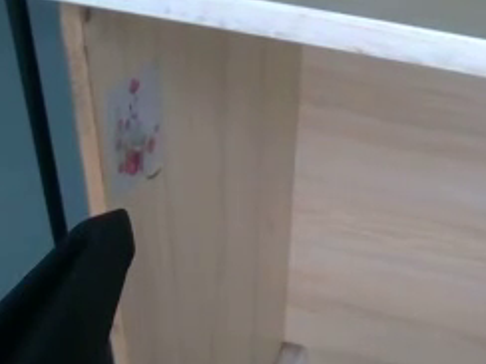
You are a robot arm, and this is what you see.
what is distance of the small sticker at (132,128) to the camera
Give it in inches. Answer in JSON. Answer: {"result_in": 18.5}
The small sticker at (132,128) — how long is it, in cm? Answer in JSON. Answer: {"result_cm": 8.4}
